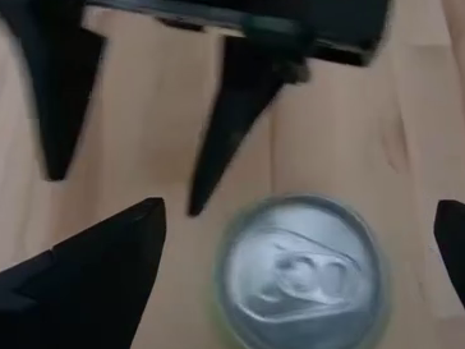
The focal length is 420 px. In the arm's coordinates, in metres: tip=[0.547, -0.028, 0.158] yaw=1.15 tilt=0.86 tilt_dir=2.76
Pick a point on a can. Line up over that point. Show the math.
Can: at (302, 279)
Spot straight below the gripper: (298, 303)
Error right in the picture ≈ 0.002 m
Error up in the picture ≈ 0.013 m
Picture right, in the arm's axes = (cos(yaw), sin(yaw)) = (cos(1.15), sin(1.15)) = (0.408, 0.913)
Picture up, in the arm's axes = (-sin(yaw), cos(yaw)) = (-0.913, 0.408)
Move = error right · picture right + error up · picture up = 0.002 · (0.408, 0.913) + 0.013 · (-0.913, 0.408) = (-0.011, 0.007) m
New position = tip + move = (0.547, -0.028) + (-0.011, 0.007) = (0.536, -0.021) m
Length of the move = √((-0.011)² + 0.007²) = 0.013 m
Lined up to begin with (within 0.02 m)? 0.013 < 0.02, so yes
